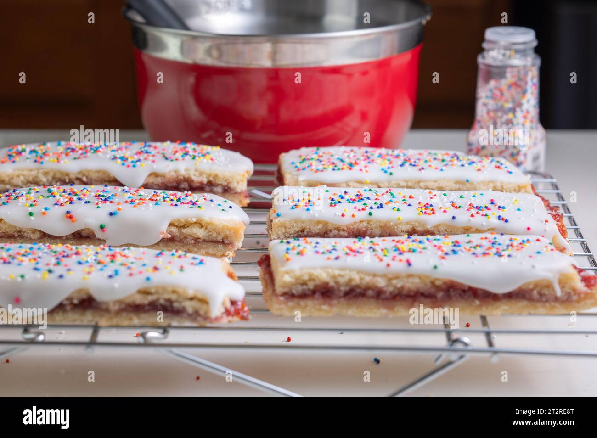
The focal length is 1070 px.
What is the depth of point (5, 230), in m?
0.584
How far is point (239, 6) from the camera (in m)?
0.743
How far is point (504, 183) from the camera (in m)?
0.638
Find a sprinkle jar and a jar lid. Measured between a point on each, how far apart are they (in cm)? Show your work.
Sprinkle jar: pixel (508, 99), depth ≈ 70.8 cm
Jar lid: pixel (509, 34), depth ≈ 69.9 cm
Difference across the image ≈ 4.2 cm
Depth difference = 70.8 - 69.9 = 0.9 cm
Total distance = √(difference across the image² + depth difference²) = √(4.2² + 0.9²) = 4.3 cm
